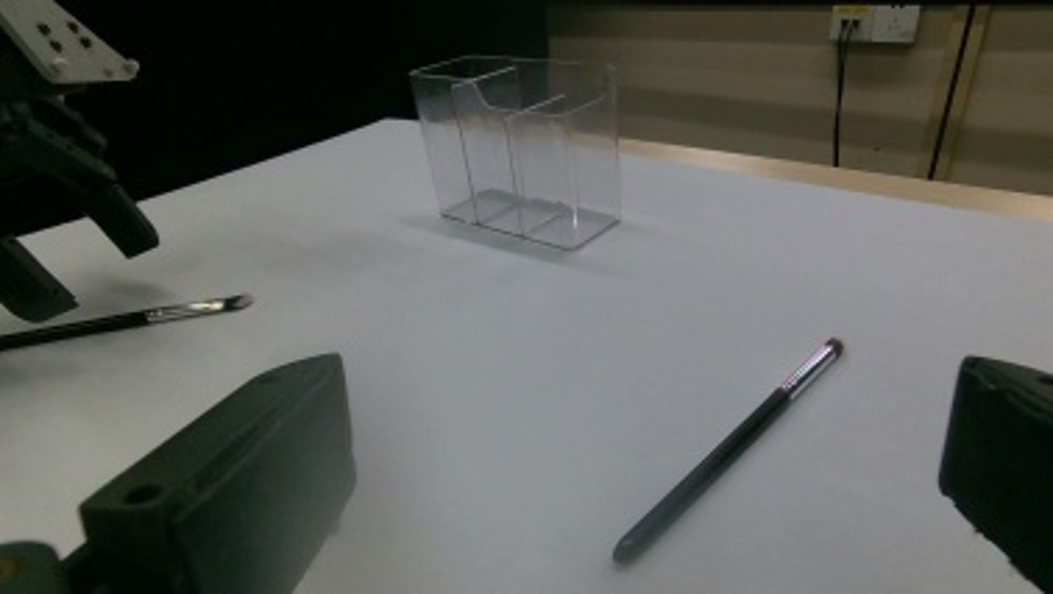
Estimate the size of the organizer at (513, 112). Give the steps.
Actual span ~ 11.7 cm
Edge pixels: (515, 59), (515, 232)
Span in pixels = 232 - 59 = 173 px
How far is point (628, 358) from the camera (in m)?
0.284
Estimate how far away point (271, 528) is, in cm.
6.8
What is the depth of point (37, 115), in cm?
31.3
